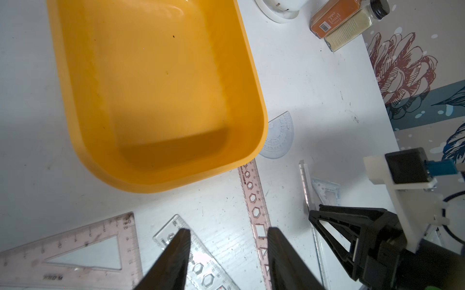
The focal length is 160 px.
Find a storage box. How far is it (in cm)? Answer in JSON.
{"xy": [150, 88], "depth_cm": 19.1}
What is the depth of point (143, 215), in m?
0.167
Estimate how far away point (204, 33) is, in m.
0.237
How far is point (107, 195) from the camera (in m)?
0.157
